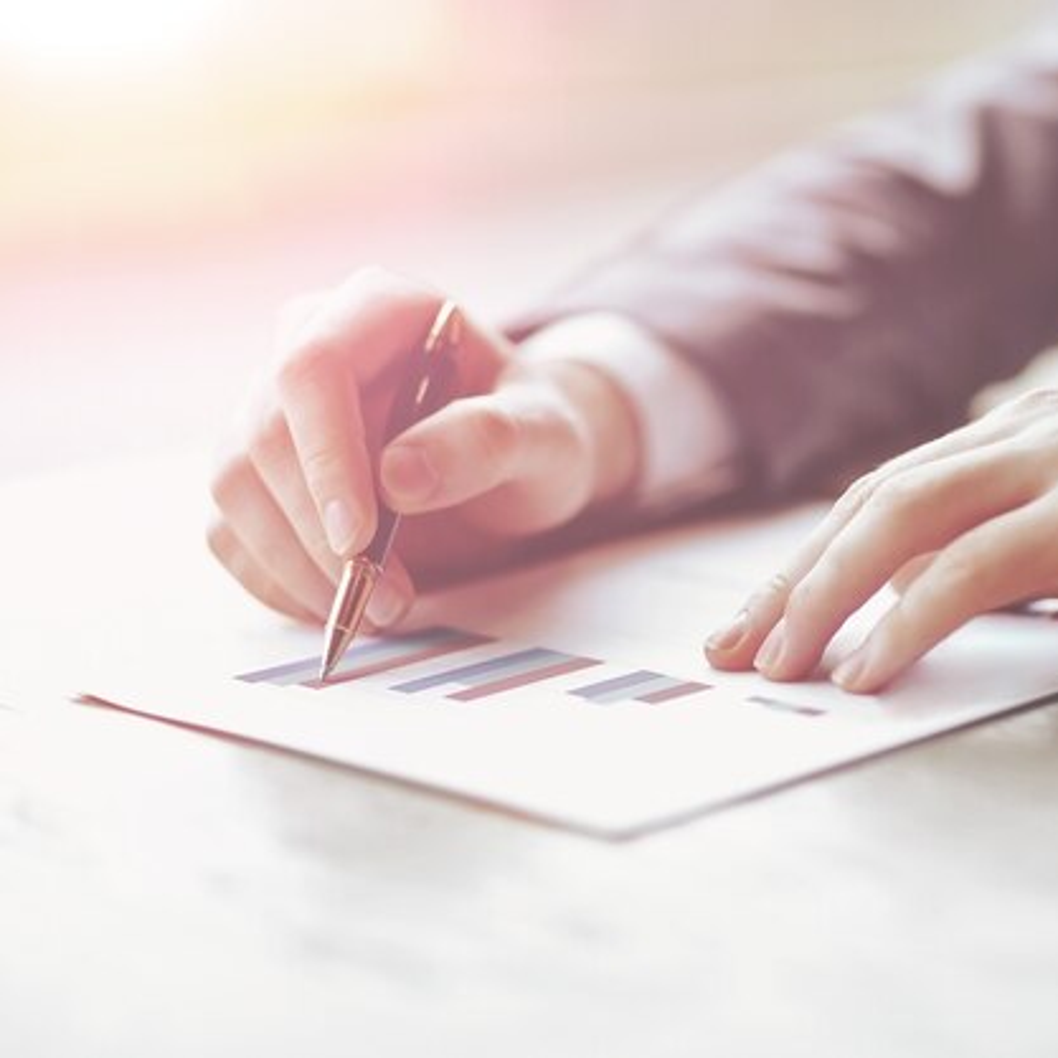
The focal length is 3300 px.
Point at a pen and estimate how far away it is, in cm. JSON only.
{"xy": [399, 419], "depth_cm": 100.2}
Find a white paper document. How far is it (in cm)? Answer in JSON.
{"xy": [600, 686], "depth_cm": 89.4}
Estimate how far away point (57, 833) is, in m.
0.80
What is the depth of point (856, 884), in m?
0.74
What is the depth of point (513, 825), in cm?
78.6
